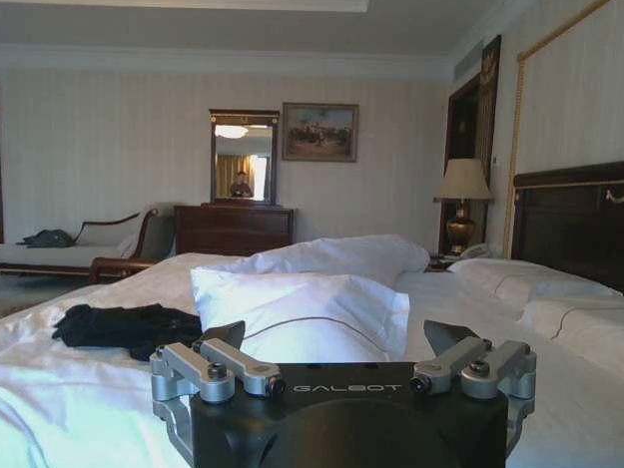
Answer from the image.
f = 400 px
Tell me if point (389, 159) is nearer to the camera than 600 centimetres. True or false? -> True.
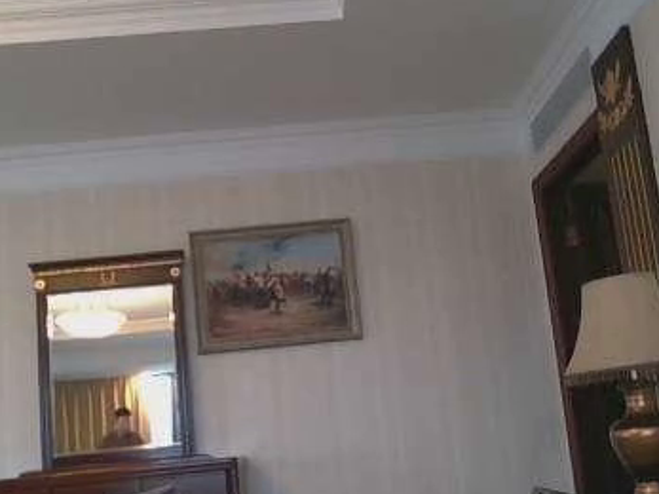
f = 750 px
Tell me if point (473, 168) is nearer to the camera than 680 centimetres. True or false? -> True.
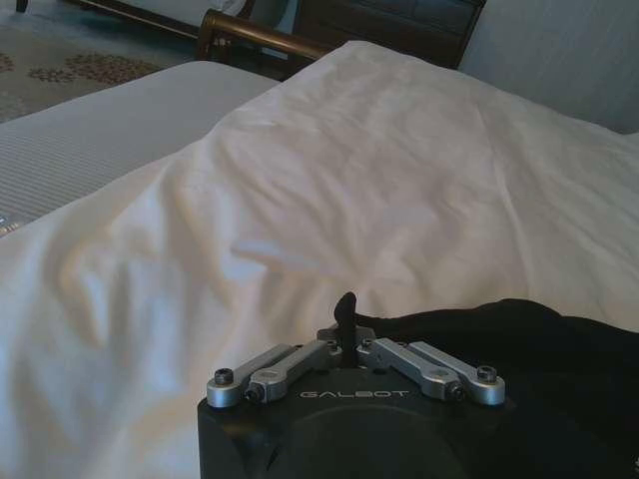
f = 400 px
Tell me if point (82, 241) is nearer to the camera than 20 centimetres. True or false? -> False.
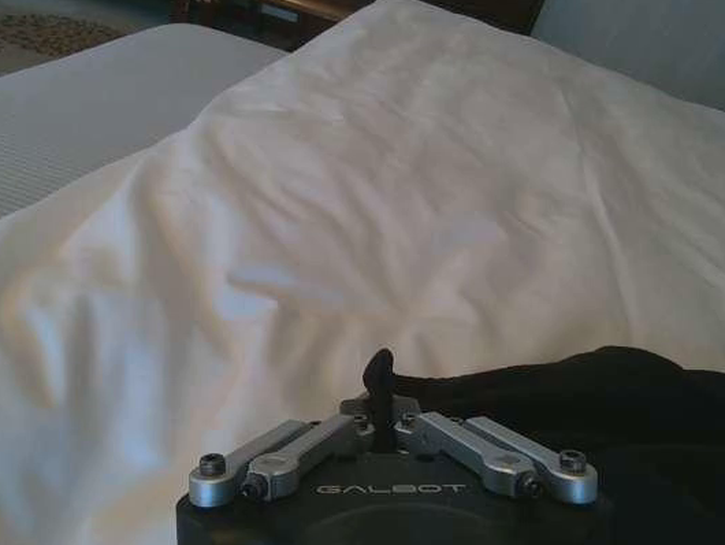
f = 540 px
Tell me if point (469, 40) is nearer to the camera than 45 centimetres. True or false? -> False.
